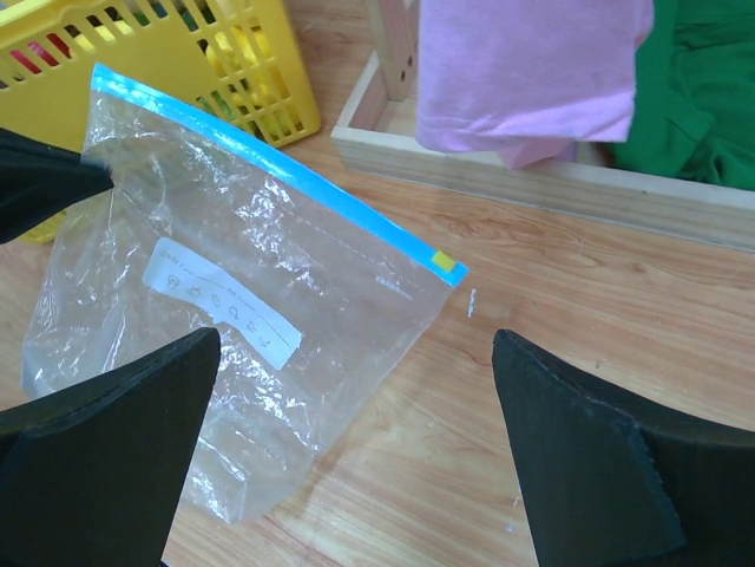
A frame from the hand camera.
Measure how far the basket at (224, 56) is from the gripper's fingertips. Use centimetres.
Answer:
34.2 cm
